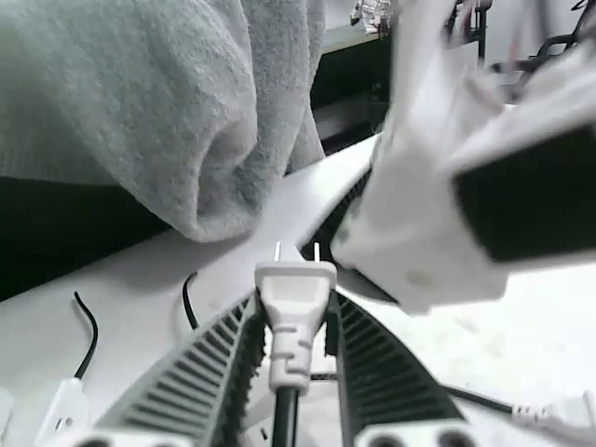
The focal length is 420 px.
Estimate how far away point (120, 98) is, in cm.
32.1
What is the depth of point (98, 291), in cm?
35.7
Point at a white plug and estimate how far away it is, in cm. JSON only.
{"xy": [294, 289], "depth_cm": 12.4}
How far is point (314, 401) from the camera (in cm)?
24.2
